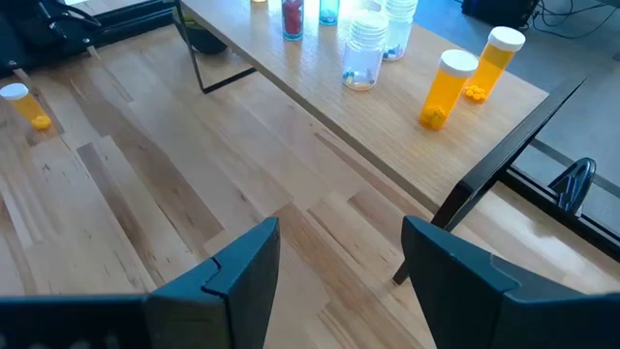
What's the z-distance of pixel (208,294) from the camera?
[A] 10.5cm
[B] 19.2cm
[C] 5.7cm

C

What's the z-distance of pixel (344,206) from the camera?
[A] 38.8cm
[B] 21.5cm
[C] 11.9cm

A

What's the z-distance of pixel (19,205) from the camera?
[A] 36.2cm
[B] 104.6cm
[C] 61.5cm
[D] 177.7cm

A

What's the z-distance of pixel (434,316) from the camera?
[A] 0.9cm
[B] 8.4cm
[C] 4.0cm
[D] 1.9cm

B

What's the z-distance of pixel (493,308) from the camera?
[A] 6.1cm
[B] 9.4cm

A

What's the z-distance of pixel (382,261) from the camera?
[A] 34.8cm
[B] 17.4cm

A

